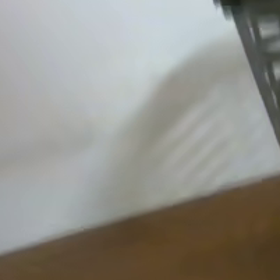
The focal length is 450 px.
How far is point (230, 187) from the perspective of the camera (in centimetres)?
63.6

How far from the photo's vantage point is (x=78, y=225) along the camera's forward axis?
68.3 centimetres

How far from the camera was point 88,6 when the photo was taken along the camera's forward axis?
1.919 feet

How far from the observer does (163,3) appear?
571mm

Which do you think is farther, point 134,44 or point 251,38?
point 134,44

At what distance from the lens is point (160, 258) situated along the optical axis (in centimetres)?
53.0

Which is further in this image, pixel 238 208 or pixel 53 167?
pixel 53 167

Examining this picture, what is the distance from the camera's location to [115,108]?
620mm

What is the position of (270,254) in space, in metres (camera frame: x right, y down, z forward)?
(0.134, 0.119, 0.449)

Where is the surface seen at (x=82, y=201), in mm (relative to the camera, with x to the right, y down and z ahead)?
(-75, 86, 670)

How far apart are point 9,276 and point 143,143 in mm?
241

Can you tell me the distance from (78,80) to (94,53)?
0.130 feet

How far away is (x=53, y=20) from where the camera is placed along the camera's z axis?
0.59 m

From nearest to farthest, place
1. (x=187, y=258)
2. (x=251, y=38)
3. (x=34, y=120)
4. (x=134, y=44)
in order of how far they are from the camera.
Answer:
1. (x=251, y=38)
2. (x=187, y=258)
3. (x=134, y=44)
4. (x=34, y=120)

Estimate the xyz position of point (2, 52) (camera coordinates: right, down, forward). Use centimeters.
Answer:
(-15.9, -10.5, 61.7)

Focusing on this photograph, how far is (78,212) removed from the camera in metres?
0.68

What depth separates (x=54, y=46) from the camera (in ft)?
1.99

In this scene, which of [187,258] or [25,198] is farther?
[25,198]

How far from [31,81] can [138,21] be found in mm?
155

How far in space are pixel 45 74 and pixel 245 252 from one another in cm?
33.5

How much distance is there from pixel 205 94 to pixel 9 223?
33.1 cm

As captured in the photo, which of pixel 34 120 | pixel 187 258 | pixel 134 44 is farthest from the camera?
pixel 34 120
